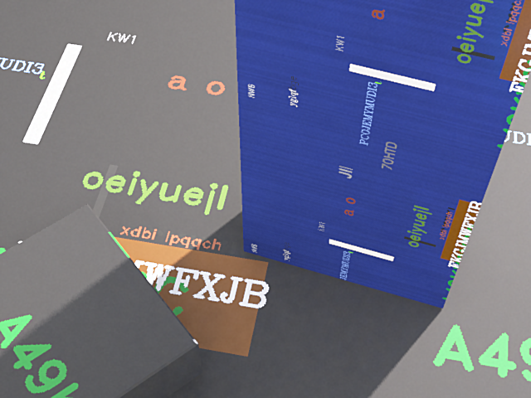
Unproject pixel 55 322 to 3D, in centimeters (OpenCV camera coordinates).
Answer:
(-8.1, 4.7, 32.2)

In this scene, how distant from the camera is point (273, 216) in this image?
342 millimetres

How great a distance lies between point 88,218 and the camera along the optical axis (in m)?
0.350

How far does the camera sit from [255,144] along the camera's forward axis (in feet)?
1.011

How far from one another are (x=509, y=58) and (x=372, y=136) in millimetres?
59

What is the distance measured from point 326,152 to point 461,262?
4.18 inches

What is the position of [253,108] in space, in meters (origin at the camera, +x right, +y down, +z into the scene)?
(-0.004, -0.032, 0.292)

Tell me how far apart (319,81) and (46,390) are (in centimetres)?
14.9

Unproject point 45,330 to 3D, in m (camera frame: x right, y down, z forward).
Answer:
(-0.084, 0.050, 0.320)

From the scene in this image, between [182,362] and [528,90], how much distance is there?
0.231 meters

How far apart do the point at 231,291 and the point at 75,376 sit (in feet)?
0.262

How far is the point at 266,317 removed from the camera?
0.354 metres

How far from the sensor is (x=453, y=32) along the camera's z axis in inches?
9.34

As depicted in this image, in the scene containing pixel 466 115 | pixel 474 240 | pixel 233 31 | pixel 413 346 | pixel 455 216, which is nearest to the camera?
pixel 466 115

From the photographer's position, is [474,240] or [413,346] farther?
[474,240]

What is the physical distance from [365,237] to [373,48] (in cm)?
10.1

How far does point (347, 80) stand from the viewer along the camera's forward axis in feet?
0.874

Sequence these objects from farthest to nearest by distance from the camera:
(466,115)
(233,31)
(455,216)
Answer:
(233,31), (455,216), (466,115)

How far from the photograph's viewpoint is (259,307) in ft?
1.171

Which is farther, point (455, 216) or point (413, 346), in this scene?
point (413, 346)

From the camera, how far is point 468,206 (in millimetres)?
296

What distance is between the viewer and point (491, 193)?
392 mm

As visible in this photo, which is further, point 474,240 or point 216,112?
point 216,112
